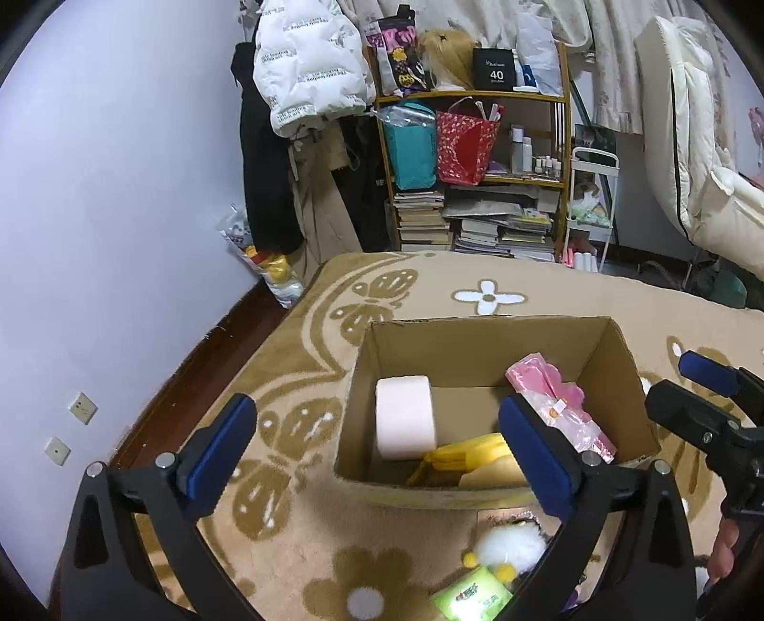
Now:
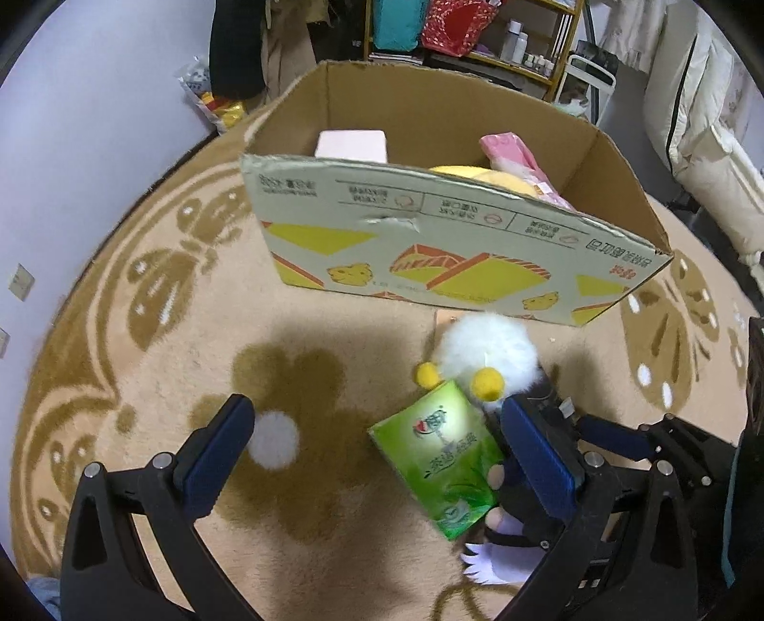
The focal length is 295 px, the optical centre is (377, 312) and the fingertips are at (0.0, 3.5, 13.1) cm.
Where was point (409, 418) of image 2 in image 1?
[454, 592]
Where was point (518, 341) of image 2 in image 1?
[529, 542]
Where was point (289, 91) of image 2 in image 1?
[352, 373]
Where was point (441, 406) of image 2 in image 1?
[475, 583]
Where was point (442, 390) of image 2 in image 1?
[478, 572]
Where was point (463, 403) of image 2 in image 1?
[490, 578]
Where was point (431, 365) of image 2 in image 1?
[473, 554]
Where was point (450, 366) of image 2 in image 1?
[484, 559]
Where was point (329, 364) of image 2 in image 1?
[401, 557]
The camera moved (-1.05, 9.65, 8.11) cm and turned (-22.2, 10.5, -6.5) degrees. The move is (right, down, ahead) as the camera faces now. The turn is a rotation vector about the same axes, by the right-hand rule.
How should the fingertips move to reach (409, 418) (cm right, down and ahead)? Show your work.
In image 1: (454, 592)
Lens distortion: too large to triangulate
Depth by eye: about 14.0 cm
Right of the camera: about 1.6 cm
Down from the camera: about 5.3 cm
From the fingertips = (right, down, depth) - fingertips = (1.6, 5.3, 14.0) - (0.0, 3.5, 13.1) = (1.6, 1.8, 0.9) cm
Between the fingers? no
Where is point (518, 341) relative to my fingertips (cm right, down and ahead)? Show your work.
In image 1: (529, 542)
Lens distortion: too large to triangulate
Depth by eye: about 14.0 cm
Right of the camera: about 7.3 cm
Down from the camera: about 1.5 cm
From the fingertips = (right, down, depth) - fingertips = (7.3, 1.5, 14.0) - (0.0, 3.5, 13.1) = (7.3, -2.0, 0.9) cm
Between the fingers? no
